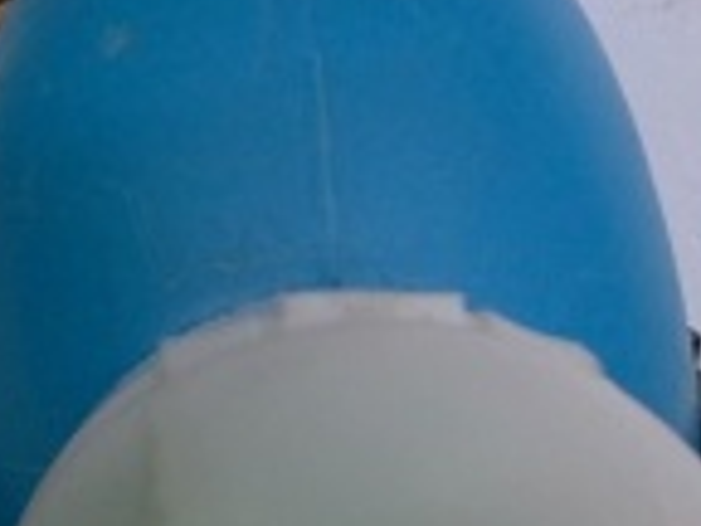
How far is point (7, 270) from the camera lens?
0.079 metres

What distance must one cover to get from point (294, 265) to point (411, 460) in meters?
0.021

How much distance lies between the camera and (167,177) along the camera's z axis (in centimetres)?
7.7

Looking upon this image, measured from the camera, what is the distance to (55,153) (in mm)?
80

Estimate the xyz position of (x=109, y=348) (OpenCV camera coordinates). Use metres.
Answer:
(-0.017, 0.006, 0.074)

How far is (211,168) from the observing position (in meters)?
0.077

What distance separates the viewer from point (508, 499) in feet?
0.188

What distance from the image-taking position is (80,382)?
0.243 ft

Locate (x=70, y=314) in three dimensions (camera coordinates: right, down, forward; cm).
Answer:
(-2.1, 0.4, 7.5)

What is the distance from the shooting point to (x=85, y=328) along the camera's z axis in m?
0.075

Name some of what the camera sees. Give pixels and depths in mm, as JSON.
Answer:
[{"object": "bottle", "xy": [318, 177], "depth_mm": 77}]

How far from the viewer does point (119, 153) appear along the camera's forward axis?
78 millimetres

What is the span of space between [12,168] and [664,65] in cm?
33.1
